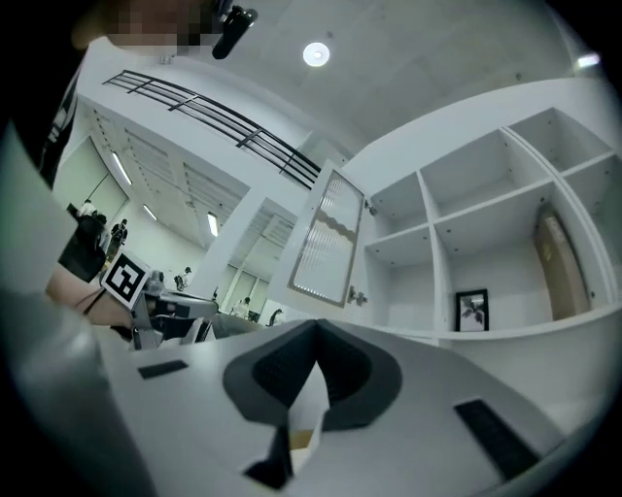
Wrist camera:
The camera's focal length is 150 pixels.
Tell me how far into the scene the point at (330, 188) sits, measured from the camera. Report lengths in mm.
587 mm.
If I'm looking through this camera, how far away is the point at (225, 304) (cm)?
474.1 cm.
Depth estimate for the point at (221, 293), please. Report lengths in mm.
4784 mm.
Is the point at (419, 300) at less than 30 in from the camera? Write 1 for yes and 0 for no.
1
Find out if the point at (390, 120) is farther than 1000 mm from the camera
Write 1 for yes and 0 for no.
1
